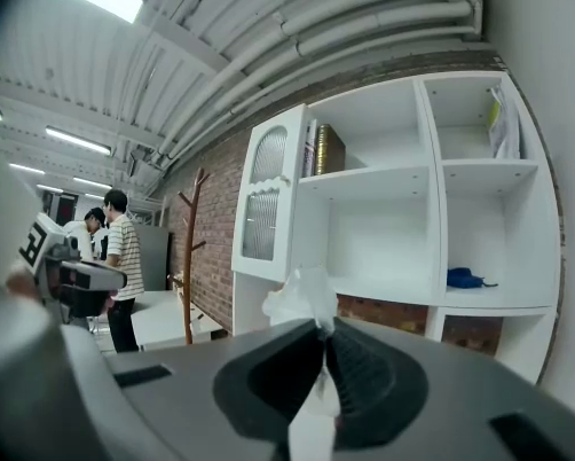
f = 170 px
Operator: Which has the lower depth value, the spot at (438, 270) or the spot at (462, 262)?
(a) the spot at (462, 262)
(b) the spot at (438, 270)
Robot: (b) the spot at (438, 270)
Operator: The spot at (246, 109) is less than 200 cm from camera, true?
(a) Yes
(b) No
Robot: (a) Yes
Operator: Determine whether the spot at (401, 218) is positioned at a distance of less than 70 cm from the camera.
(a) Yes
(b) No
Robot: (a) Yes
Operator: So is the spot at (348, 292) further from the camera than 20 cm, would you say?
(a) No
(b) Yes
Robot: (b) Yes
Operator: Along the viewing direction, how far away is the spot at (365, 241)?
(a) 29 cm
(b) 61 cm
Robot: (b) 61 cm
Operator: What's the distance to the spot at (435, 88) from the camera position?
(a) 15 cm
(b) 32 cm
(c) 7 cm
(d) 3 cm
Robot: (b) 32 cm
Operator: Quick check: how far is the spot at (438, 270) from the spot at (246, 109)?
(a) 90 cm
(b) 43 cm
(c) 189 cm
Robot: (c) 189 cm
